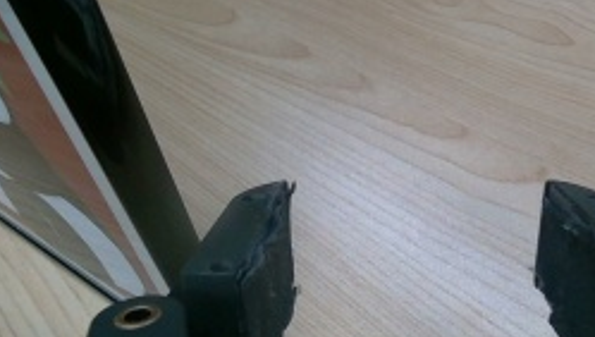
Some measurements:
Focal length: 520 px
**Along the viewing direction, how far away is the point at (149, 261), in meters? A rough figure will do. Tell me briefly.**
Estimated at 0.14 m.

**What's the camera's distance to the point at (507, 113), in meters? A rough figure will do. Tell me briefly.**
The point at (507, 113) sits about 0.19 m away.

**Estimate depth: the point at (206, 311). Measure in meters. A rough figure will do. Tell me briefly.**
Maybe 0.07 m.

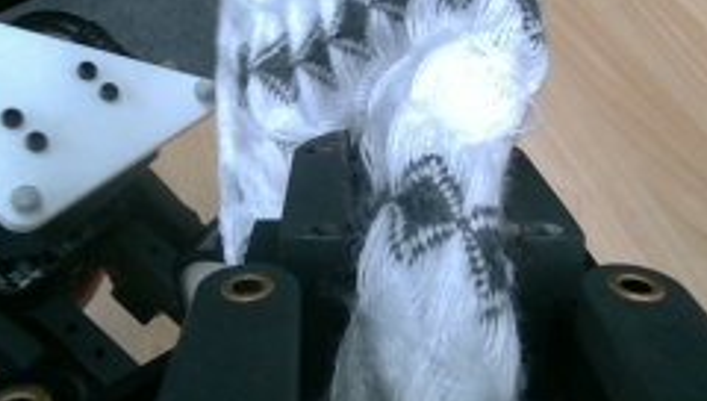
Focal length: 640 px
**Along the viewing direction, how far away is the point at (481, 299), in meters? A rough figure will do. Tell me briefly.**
Estimated at 0.07 m.

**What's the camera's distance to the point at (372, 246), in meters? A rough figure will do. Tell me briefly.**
The point at (372, 246) sits about 0.08 m away.

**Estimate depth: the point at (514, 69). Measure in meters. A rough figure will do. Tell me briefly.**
Maybe 0.08 m.

